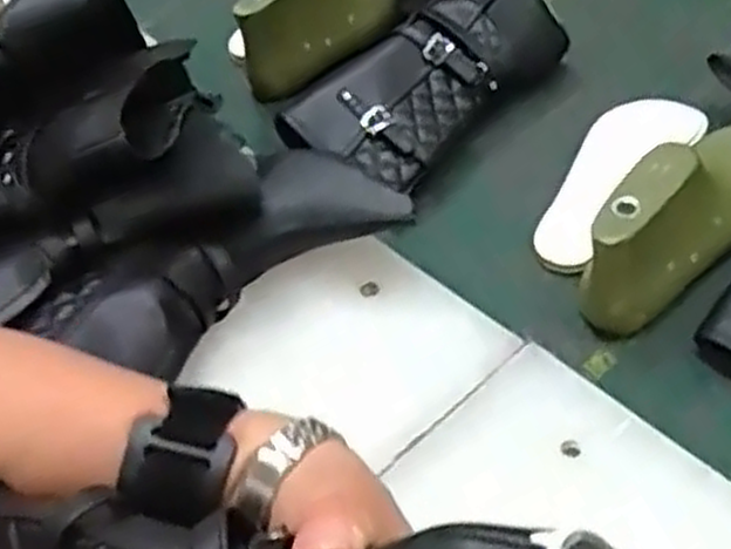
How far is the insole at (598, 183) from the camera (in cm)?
62.8
